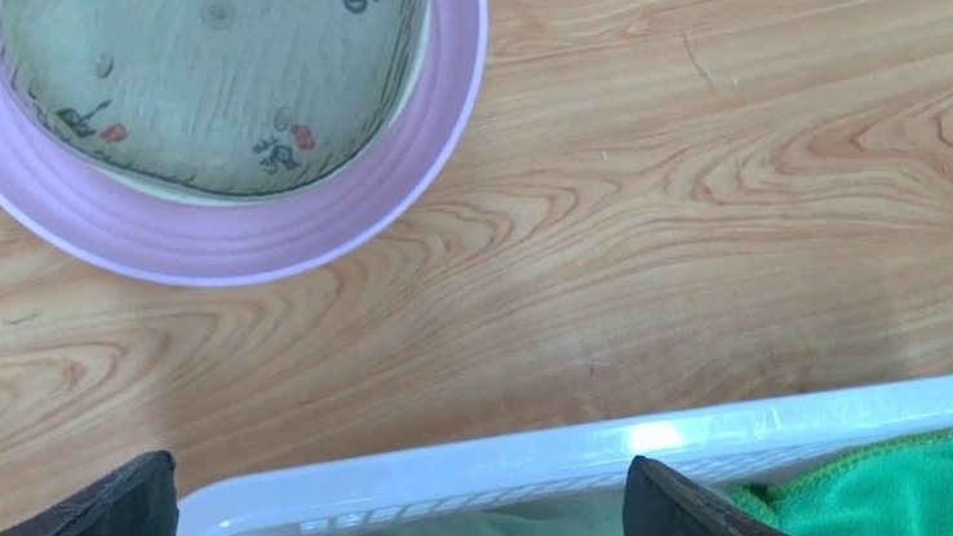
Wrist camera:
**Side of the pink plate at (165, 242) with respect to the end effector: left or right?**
left

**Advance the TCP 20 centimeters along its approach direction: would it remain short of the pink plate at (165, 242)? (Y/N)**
N

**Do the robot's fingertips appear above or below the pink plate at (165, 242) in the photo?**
below

